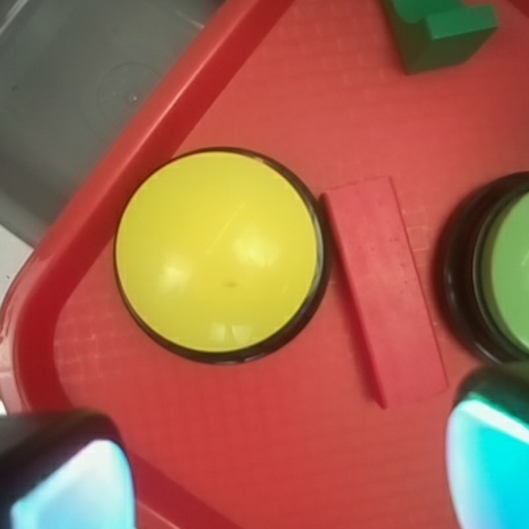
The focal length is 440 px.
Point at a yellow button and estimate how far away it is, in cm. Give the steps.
Position in the image: (220, 244)
Endpoints: (211, 150), (228, 361)
Size in the image = √((228 - 211)² + (361 - 150)²) = 212 px
Actual size ≈ 7.5 cm
Distance from the camera = focal length × actual size / size in the image = 440 × 7.5 / 212 = 15.6 cm
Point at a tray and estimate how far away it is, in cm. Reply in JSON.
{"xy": [277, 477], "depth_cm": 18.5}
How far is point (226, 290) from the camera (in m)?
0.149
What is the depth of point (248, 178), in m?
0.152
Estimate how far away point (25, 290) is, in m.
0.164
